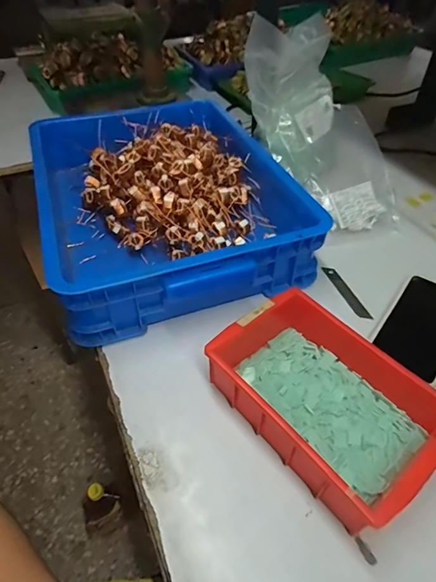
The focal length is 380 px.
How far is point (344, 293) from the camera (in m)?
0.506
